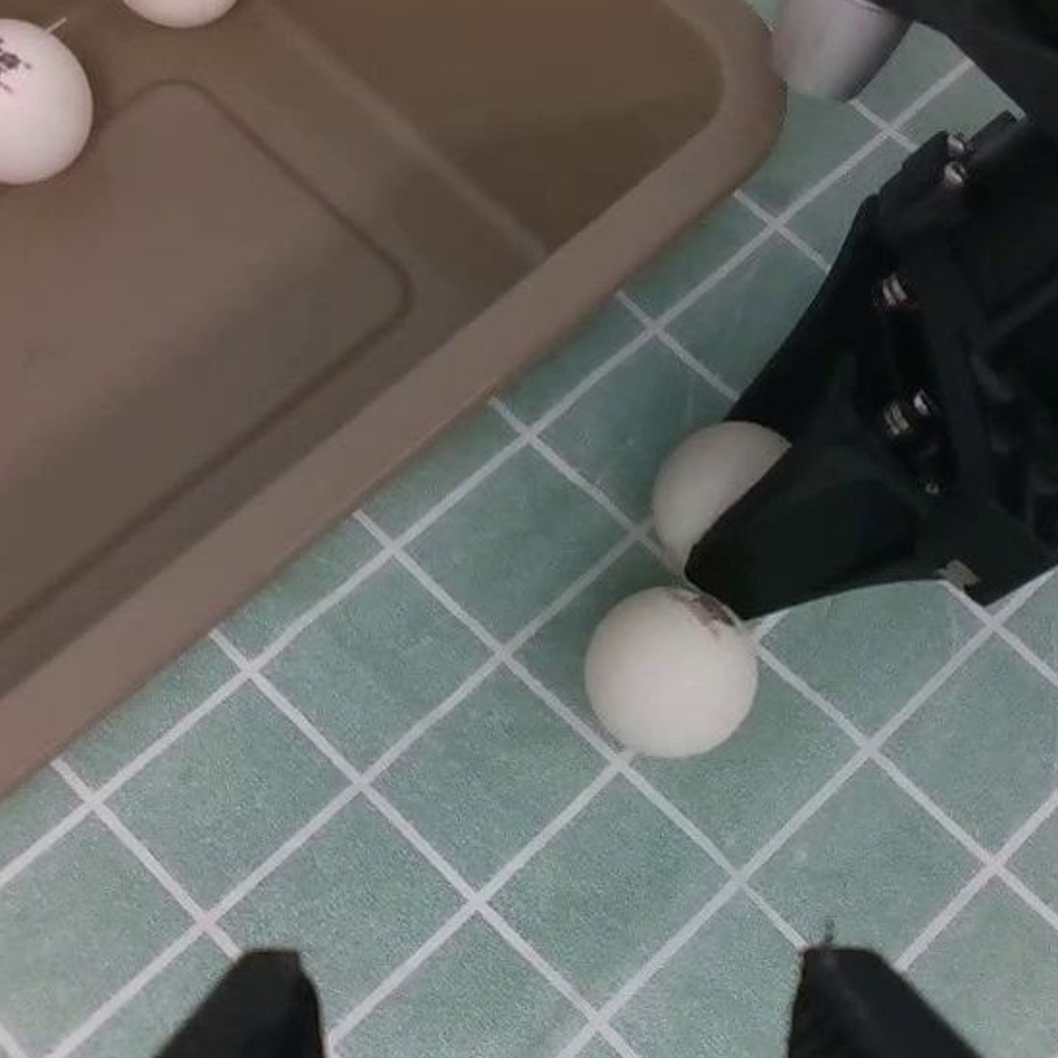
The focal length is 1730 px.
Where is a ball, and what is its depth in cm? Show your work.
Location: (674, 649)
Opposite edges: (609, 614), (730, 735)
Span in the image = sqrt((730 - 609)^2 + (735 - 614)^2) = 171 px
Actual span ≈ 3.8 cm
Distance = focal length * actual span / span in the image = 1730 * 3.8 / 171 = 38.4 cm
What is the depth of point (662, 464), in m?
0.441
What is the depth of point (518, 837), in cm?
40.1
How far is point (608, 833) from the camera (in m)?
0.403
